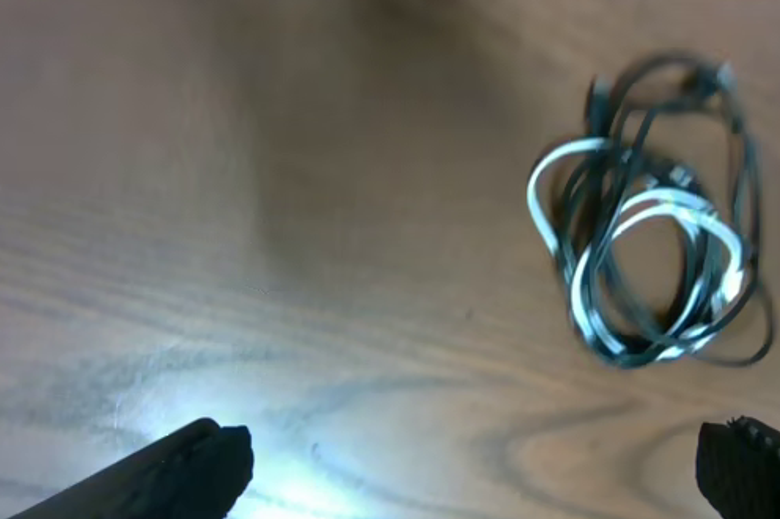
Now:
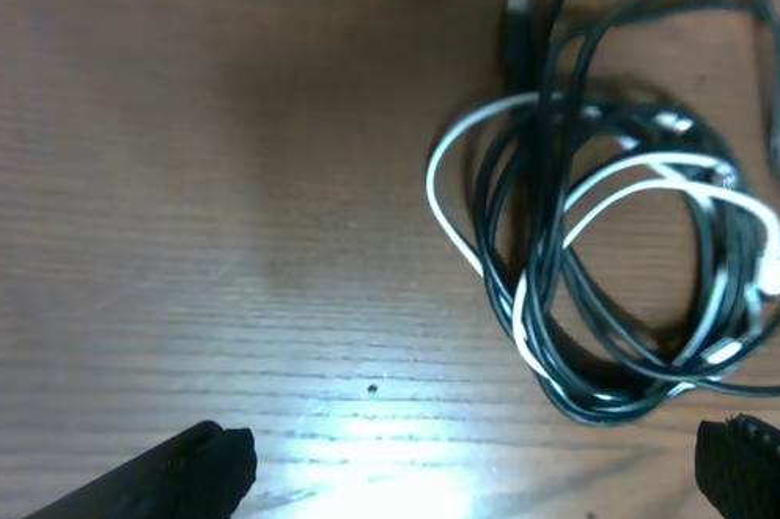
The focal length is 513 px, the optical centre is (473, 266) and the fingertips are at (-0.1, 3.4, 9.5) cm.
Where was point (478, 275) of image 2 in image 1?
[550, 252]
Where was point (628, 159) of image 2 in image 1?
[654, 191]
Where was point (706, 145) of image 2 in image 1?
[700, 194]
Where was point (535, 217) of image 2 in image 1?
[597, 218]
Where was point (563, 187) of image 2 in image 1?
[618, 201]
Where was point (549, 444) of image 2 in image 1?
[574, 381]
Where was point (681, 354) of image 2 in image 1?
[670, 329]
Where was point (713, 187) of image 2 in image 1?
[701, 221]
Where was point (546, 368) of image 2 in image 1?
[588, 320]
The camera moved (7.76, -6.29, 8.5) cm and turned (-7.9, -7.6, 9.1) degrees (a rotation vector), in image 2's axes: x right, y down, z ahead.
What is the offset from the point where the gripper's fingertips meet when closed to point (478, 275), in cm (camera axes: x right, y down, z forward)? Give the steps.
In image 1: (550, 252)
Lens distortion: small
Without the rotation = (550, 252) rotated by (7.9, 7.6, -9.1) degrees = (614, 161)
Parallax in x = 614 - 478 = 136 px
Pixels from centre = 614 - 473 = 141 px
Depth = (focal length * move right - pixels from centre * move ahead) / parallax = (513 * 7.76 - 141 * 8.5) / 136 = (3980.88 - 1198.5) / 136 = 2782.38 / 136 = 20.5 cm
Right of the camera = (x - centre x) * depth / focal length = (478 - 473) * 20.5 / 513 = 0.2 cm
Down from the camera = (y - centre y) * depth / focal length = (275 - 266) * 20.5 / 513 = 0.4 cm
Offset = (right, down, depth) - fingertips = (0.2, 0.4, 20.5) - (-0.1, 3.4, 9.5) = (0.3, -3.0, 11.0) cm
Between the fingers? no
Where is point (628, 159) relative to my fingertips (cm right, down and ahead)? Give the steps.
In image 1: (654, 191)
Lens distortion: small
Without the rotation = (654, 191) rotated by (7.9, 7.6, -9.1) degrees = (721, 74)
Parallax in x = 721 - 628 = 93 px
Pixels from centre = 721 - 473 = 248 px
Depth = (focal length * move right - pixels from centre * move ahead) / parallax = (513 * 7.76 - 248 * 8.5) / 93 = (3980.88 - 2108) / 93 = 1872.88 / 93 = 20.1 cm
Right of the camera = (x - centre x) * depth / focal length = (628 - 473) * 20.1 / 513 = 6.1 cm
Down from the camera = (y - centre y) * depth / focal length = (159 - 266) * 20.1 / 513 = -4.2 cm
Offset = (right, down, depth) - fingertips = (6.1, -4.2, 20.1) - (-0.1, 3.4, 9.5) = (6.2, -7.6, 10.6) cm
Between the fingers? no
